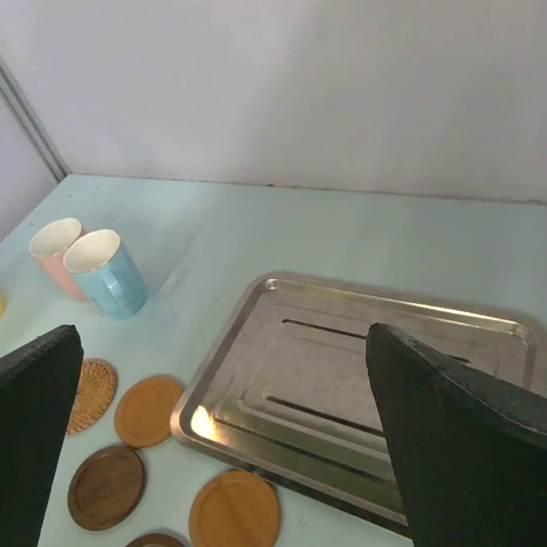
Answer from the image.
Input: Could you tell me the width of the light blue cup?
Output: 0.075 meters
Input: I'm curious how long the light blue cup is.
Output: 0.128 meters
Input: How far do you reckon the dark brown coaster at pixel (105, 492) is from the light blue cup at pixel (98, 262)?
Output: 0.299 meters
